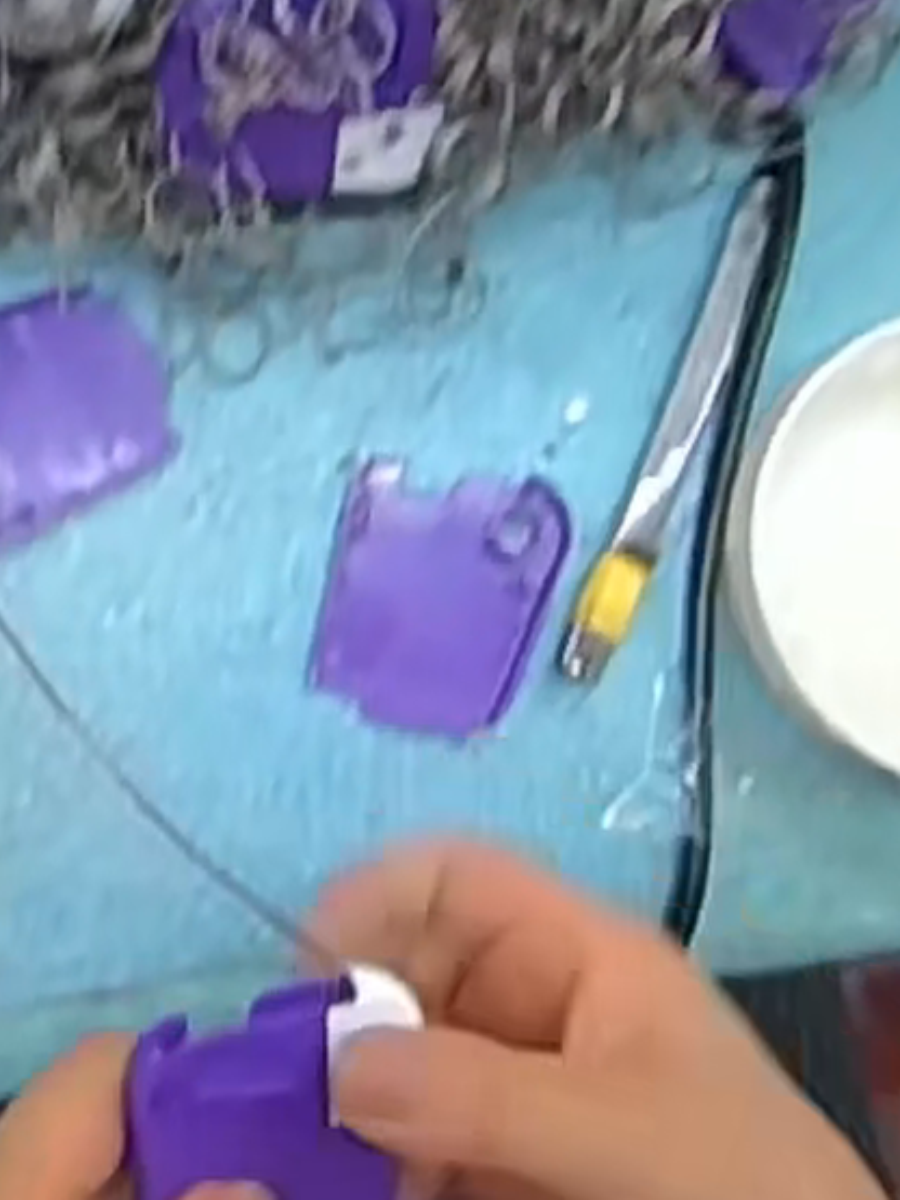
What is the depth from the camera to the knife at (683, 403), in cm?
40.4
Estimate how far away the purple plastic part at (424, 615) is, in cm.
40.0
